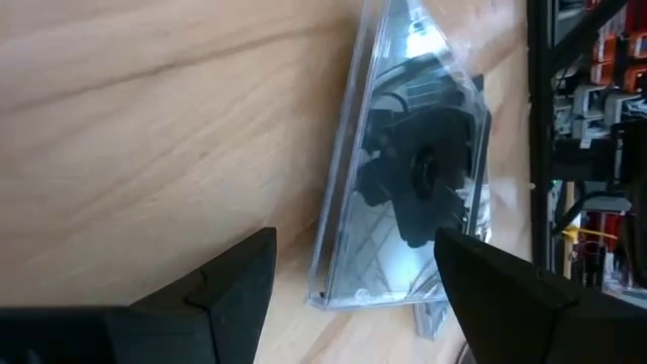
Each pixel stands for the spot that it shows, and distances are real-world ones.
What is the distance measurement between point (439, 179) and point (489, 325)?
0.345 feet

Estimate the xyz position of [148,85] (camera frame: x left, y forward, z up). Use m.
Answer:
(0.041, 0.076, 0.023)

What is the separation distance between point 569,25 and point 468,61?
24.1cm

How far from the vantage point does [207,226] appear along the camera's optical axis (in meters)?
0.090

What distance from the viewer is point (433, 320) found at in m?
0.198

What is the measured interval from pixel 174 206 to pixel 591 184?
51.2 cm

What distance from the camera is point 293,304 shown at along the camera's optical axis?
0.117 m

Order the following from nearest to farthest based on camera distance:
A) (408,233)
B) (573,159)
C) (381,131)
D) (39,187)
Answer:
(39,187) < (381,131) < (408,233) < (573,159)

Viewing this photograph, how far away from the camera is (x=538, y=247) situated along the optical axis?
0.485 meters

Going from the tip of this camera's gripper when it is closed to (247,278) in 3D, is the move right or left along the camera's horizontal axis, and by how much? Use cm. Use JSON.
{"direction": "left", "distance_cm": 2.9}

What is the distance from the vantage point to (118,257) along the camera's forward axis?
0.074 meters

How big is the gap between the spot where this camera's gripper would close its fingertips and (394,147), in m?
0.049

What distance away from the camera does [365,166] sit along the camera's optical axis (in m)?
0.125

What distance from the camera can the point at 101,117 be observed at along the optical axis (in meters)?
0.069

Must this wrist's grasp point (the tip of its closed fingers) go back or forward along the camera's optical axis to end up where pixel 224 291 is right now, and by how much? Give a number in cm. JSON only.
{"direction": "back", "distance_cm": 4.5}

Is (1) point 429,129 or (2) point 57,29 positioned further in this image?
(1) point 429,129

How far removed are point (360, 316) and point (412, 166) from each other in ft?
0.241

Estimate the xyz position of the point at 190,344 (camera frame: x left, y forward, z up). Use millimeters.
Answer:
(21, 52, -26)

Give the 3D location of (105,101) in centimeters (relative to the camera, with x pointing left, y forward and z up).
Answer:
(4.7, 7.0, 1.7)

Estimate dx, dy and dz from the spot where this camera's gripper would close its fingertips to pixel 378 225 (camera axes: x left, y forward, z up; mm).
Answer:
(-12, 26, 1)

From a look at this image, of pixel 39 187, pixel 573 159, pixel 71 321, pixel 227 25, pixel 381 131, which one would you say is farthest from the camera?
pixel 573 159

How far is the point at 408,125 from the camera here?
0.481ft

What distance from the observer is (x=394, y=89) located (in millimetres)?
136

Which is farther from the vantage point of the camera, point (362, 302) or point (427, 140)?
point (427, 140)

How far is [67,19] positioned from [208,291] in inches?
2.37
